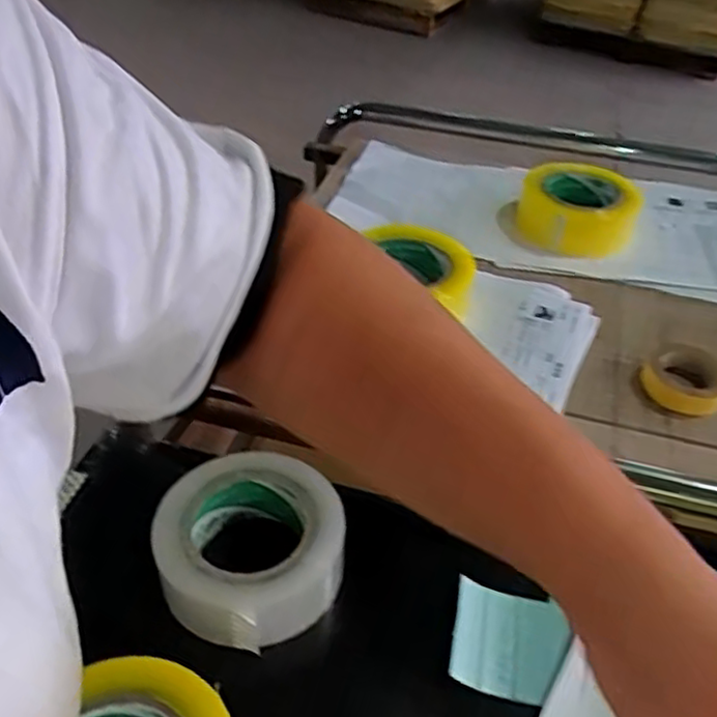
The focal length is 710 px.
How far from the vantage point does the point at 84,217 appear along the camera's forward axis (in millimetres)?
221

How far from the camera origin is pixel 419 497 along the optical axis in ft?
0.975

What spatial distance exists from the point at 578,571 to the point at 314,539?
258 mm

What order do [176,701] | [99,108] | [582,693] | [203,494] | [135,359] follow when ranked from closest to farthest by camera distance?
[99,108] → [135,359] → [176,701] → [582,693] → [203,494]

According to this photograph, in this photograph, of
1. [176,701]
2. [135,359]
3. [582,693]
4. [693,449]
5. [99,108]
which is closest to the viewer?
[99,108]

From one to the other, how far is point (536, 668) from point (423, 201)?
0.572m

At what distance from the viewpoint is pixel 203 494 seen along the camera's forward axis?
0.508 m

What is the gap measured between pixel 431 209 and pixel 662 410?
0.387 meters

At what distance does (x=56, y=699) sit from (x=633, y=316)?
0.627 metres

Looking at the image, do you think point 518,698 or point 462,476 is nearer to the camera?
point 462,476

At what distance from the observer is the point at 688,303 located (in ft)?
2.431

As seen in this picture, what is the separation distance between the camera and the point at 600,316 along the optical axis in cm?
71.2

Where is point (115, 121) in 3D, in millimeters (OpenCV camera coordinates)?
(-81, -79, 236)

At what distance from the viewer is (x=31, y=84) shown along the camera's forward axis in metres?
0.204

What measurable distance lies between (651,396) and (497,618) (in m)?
0.246

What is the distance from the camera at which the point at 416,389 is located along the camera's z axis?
287 millimetres

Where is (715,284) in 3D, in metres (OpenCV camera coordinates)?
(0.381, -0.079, 0.754)

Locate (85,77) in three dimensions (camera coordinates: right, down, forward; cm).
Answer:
(-9.0, -9.3, 23.4)

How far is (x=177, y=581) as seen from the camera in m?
0.456

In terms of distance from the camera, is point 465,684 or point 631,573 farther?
point 465,684

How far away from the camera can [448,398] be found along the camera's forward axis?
0.283 m

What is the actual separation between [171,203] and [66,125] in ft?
0.152

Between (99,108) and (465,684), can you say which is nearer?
(99,108)
